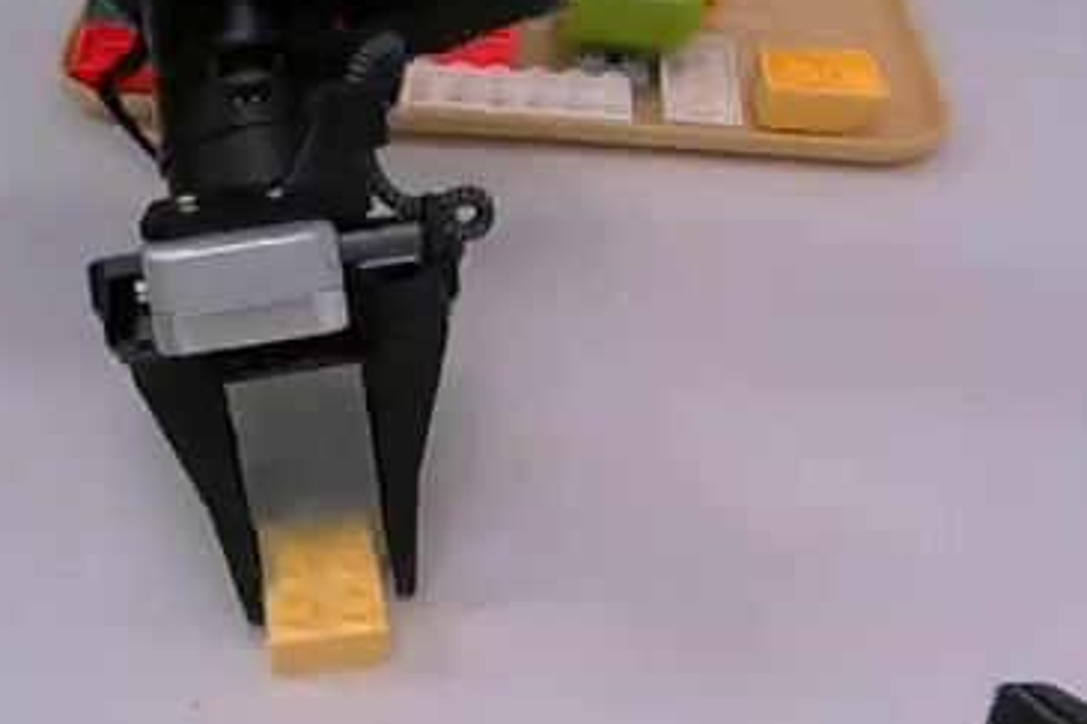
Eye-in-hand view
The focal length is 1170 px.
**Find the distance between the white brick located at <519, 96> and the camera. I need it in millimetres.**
Estimated at 485 millimetres.

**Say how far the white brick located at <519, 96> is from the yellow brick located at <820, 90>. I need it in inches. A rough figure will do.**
My estimate is 5 inches.

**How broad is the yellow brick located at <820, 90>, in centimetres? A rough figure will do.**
The yellow brick located at <820, 90>: about 5 centimetres.

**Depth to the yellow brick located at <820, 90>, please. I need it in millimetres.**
Approximately 473 millimetres.

